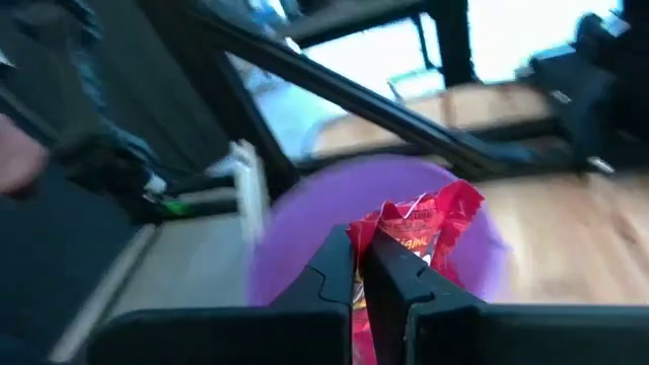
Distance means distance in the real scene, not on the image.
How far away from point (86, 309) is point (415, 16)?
150.7 centimetres

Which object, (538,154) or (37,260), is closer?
(538,154)

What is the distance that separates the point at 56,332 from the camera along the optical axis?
120.0 cm

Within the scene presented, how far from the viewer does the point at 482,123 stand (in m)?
0.39

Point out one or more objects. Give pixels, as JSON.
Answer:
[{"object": "red candy", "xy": [425, 222]}]

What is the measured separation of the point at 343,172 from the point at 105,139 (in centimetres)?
34.4

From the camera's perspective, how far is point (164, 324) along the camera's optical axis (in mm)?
34

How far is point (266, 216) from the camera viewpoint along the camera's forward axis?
0.35 m

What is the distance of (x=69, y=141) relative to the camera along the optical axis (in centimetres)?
40.1

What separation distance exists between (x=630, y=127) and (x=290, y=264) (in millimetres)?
304

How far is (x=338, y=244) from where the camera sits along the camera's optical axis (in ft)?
0.29

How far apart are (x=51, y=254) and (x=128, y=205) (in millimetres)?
1020

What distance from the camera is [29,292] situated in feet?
3.75

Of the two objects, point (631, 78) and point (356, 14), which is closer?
point (631, 78)

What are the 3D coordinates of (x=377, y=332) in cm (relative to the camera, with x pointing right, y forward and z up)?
(1.2, 8.2, -3.7)

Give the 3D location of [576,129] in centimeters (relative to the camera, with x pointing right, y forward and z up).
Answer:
(22.7, 30.2, 5.0)

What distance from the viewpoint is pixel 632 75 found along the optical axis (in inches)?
9.74

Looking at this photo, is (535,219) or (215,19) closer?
(215,19)
